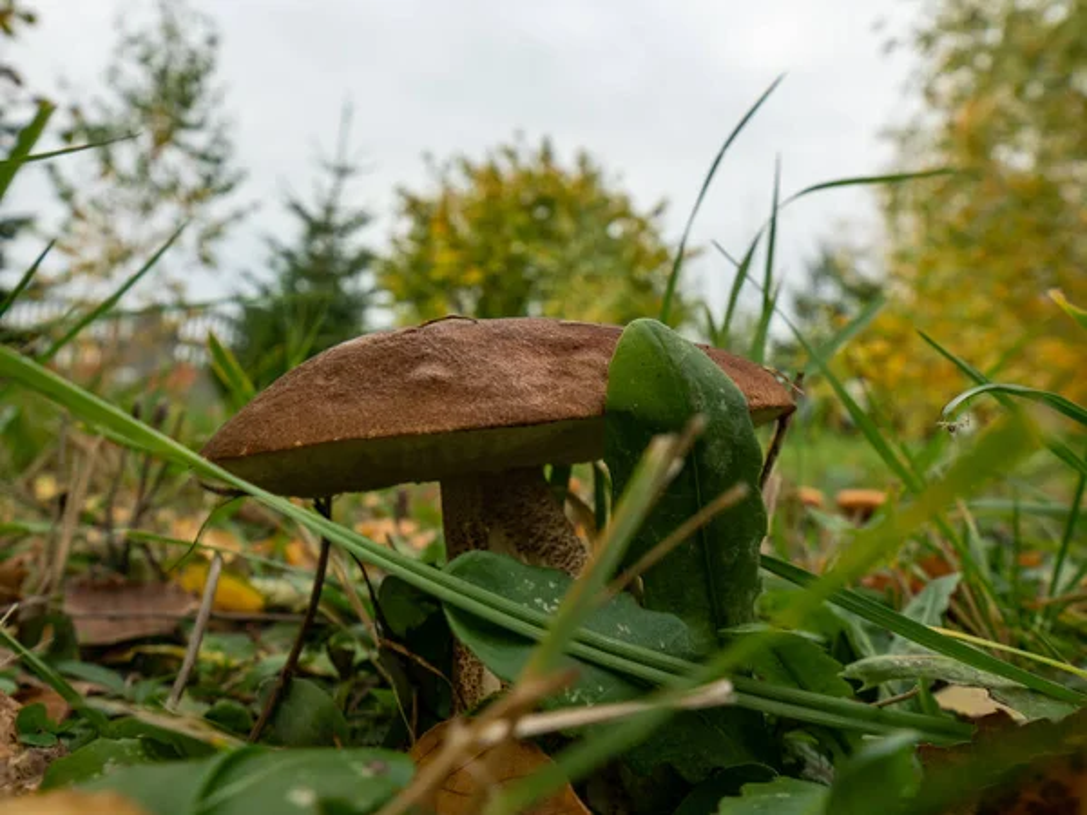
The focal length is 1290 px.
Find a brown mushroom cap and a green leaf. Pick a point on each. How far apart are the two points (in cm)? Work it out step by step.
Brown mushroom cap: pixel (442, 404), depth ≈ 22.6 cm
Green leaf: pixel (707, 473), depth ≈ 23.1 cm
Difference across the image ≈ 4.8 cm
Depth difference = 23.1 - 22.6 = 0.5 cm
Straight-line distance = √(difference across the image² + depth difference²) = √(4.8² + 0.5²) = 4.8 cm
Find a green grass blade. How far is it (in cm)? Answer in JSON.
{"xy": [923, 631], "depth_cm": 22.6}
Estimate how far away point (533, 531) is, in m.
0.28
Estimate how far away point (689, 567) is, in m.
0.24
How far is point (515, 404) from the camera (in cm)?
22.5
